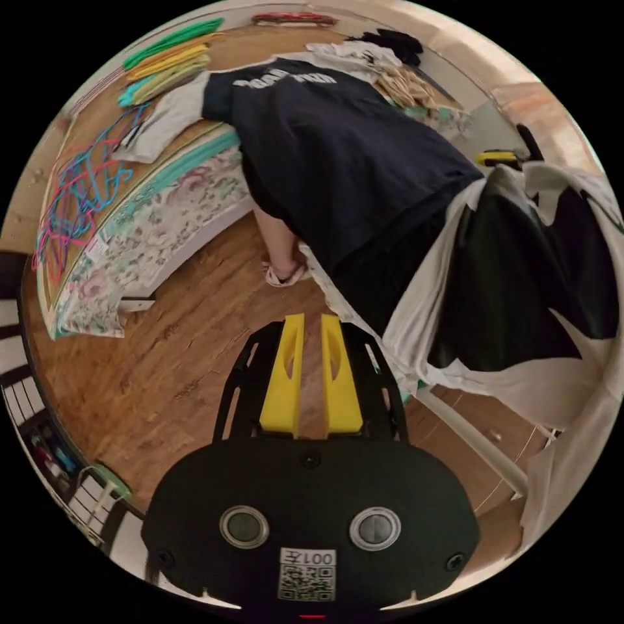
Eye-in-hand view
> Determine whether the spot at (247, 276) is located at a distance greater than 42 cm from the camera.
yep
> How far away from the viewer does the spot at (407, 327) sit? Answer in cm.
22
> camera to the spot at (156, 255) distance pls
Answer in cm.
37
> What is the distance between the camera and the spot at (194, 321)? Answer in cm.
72
> Quick one: the spot at (367, 407) nearer the lens than the spot at (246, 312)?
yep
> Is the separation between the spot at (168, 231) and the camera under 20 cm?
nope
> Judging from the image, how far is the spot at (246, 312) from the spot at (194, 321)? Answer in cm.
25
